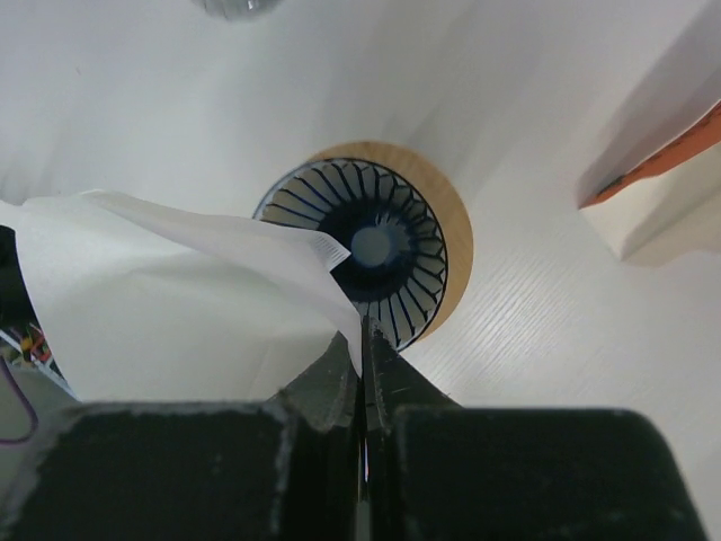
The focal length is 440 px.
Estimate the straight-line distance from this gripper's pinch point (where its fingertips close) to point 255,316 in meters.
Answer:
0.04

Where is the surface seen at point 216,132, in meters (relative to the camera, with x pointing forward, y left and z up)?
(0.394, 0.134, 0.127)

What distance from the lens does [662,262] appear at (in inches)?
13.66

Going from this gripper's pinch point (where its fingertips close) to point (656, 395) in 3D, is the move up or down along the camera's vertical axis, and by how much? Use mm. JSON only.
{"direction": "down", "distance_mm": 86}

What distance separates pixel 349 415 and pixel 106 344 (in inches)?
4.45

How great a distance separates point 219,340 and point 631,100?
1.129ft

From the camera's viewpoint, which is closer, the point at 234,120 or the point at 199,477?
the point at 199,477

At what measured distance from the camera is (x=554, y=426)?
33 millimetres

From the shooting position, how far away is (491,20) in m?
0.34

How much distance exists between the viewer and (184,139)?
1.316 ft

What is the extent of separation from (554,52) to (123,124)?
38.1cm

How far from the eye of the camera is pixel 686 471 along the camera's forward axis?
375 mm

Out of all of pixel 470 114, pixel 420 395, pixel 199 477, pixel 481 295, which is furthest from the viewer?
pixel 481 295

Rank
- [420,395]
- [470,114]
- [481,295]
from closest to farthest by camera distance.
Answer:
[420,395] → [470,114] → [481,295]

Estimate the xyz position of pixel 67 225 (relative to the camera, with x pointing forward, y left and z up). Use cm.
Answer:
(13.5, 9.3, 1.5)

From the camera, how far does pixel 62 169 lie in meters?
0.43

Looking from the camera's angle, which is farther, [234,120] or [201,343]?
[234,120]

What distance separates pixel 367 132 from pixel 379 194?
0.541 feet

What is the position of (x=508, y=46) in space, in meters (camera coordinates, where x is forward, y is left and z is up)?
(0.338, -0.111, 0.175)

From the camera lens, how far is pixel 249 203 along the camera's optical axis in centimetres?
40.2

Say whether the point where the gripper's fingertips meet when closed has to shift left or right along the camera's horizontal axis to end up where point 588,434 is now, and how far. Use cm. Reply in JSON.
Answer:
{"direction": "right", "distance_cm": 1.8}

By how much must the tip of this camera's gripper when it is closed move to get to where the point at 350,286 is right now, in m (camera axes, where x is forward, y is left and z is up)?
(0.106, 0.007, 0.009)

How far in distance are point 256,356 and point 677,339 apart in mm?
358

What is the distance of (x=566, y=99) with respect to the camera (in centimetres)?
33.8

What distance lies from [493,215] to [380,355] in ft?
0.95

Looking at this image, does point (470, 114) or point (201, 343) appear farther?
point (470, 114)

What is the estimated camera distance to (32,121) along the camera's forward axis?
427mm
